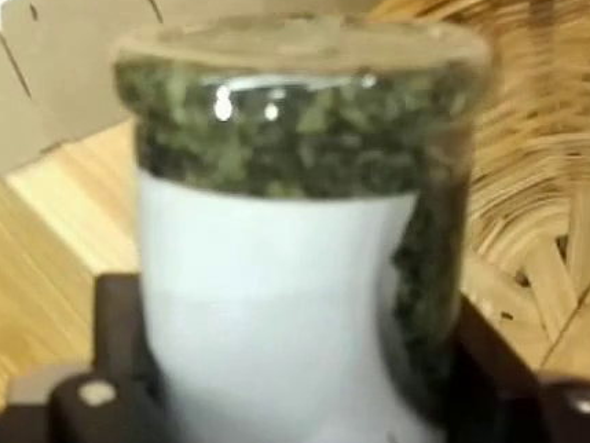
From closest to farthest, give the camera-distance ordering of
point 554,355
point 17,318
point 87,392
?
point 87,392 → point 554,355 → point 17,318

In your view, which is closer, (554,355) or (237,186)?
(237,186)

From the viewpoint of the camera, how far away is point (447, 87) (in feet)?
0.418

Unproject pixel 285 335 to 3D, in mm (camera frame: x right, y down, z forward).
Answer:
(-1, 15, 133)

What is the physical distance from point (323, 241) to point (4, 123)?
187mm

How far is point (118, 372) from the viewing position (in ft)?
0.422

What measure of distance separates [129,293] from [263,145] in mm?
40

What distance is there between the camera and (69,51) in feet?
0.920

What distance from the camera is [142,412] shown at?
0.119m

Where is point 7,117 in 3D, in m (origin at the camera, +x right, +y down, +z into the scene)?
(-0.085, -0.031, 0.290)

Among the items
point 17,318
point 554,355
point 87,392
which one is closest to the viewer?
point 87,392

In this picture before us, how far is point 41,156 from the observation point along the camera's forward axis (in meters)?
0.293

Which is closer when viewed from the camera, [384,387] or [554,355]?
[384,387]

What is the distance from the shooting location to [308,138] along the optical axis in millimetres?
123

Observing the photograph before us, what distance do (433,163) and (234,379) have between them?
38mm

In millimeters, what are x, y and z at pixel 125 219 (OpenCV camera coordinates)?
(-50, -1, 297)

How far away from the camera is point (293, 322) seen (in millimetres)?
132

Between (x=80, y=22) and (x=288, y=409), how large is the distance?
173 millimetres

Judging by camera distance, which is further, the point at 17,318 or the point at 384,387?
the point at 17,318

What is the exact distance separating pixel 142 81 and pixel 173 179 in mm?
13

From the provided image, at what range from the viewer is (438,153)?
0.429ft

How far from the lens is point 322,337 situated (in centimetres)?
13.3
